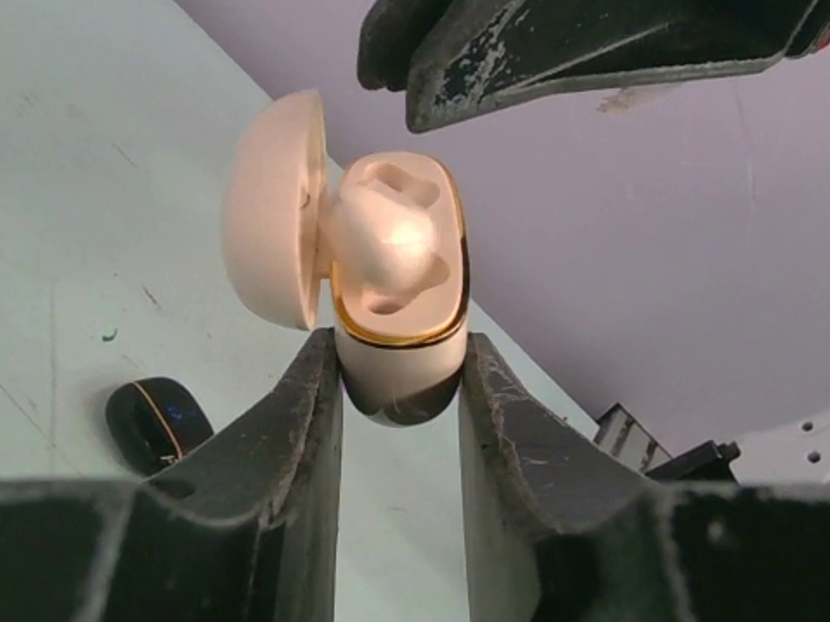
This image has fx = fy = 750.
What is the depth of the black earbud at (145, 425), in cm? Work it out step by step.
Real size ~ 4.1 cm
Endpoints: (114, 441), (195, 401)
Apparent size = sqrt((195 - 114)**2 + (441 - 401)**2) = 90 px
Depth = focal length * real size / apparent size = 750 * 4.1 / 90 = 34.2 cm
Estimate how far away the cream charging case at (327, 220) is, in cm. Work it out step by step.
Real size ~ 4.9 cm
Endpoints: (241, 141), (465, 347)
Apparent size = sqrt((465 - 241)**2 + (347 - 141)**2) = 304 px
Depth = focal length * real size / apparent size = 750 * 4.9 / 304 = 12.1 cm
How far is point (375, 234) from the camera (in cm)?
12.0
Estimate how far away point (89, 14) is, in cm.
65.6
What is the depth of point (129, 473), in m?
0.35
